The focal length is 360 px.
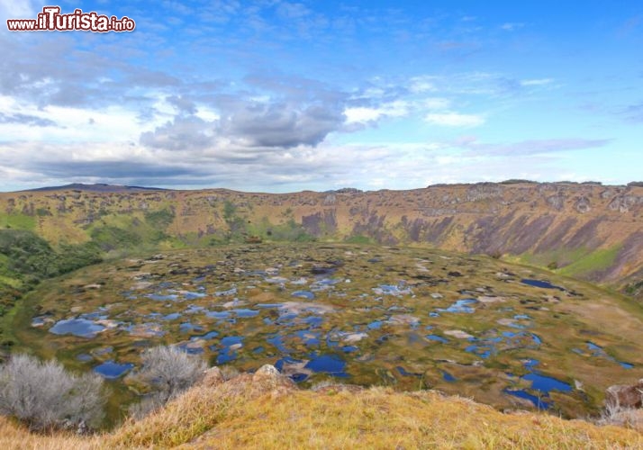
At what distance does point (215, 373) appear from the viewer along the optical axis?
4719 centimetres

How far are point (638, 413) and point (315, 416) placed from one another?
38.1m

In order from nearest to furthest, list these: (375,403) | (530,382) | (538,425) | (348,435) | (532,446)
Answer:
(532,446) < (348,435) < (538,425) < (375,403) < (530,382)

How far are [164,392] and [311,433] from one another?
45574 millimetres

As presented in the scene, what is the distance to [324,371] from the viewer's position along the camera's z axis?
75125mm

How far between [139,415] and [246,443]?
141 feet

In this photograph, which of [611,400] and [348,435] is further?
[611,400]

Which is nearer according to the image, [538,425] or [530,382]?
[538,425]

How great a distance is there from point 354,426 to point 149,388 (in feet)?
190

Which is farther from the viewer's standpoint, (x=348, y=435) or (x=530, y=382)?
(x=530, y=382)

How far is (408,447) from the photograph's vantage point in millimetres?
18938

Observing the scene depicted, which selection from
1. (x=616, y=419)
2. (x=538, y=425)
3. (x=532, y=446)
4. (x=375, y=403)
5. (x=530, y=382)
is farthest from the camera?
(x=530, y=382)

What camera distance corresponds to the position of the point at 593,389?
6956 centimetres

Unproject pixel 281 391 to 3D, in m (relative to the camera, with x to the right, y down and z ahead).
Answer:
(-3.79, 15.82, 34.25)

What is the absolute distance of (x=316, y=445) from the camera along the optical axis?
18.7 metres

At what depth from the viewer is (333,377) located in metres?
71.2

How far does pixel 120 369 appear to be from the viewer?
7669 cm

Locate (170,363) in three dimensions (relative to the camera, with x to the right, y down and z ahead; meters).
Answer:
(-25.28, 23.17, 60.62)

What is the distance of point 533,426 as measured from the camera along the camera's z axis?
983 inches

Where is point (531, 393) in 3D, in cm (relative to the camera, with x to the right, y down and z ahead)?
(3895, 3128, 6700)

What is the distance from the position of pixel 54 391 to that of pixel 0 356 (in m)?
49.4

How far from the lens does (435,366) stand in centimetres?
7725

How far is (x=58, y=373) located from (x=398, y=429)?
51.7 meters
